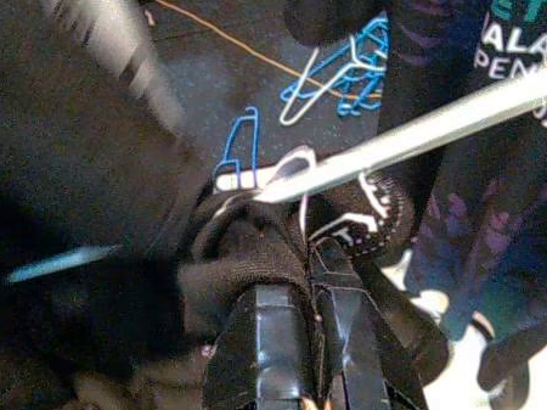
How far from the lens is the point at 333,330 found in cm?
7.6

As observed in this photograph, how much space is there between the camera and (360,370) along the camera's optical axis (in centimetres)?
6.9

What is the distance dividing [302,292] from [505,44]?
13.05 inches

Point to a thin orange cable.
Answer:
(210,27)

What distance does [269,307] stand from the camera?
0.08m

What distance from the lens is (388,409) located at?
0.208 feet

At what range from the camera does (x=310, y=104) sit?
917mm

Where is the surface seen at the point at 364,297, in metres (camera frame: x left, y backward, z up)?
(-0.015, -0.084, -0.016)

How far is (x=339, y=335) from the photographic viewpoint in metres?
0.07

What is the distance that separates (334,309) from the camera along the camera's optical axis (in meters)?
0.08

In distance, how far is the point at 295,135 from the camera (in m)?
0.90

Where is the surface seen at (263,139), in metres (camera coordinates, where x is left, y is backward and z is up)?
(0.020, -0.907, 0.121)

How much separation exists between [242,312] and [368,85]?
2.885 feet
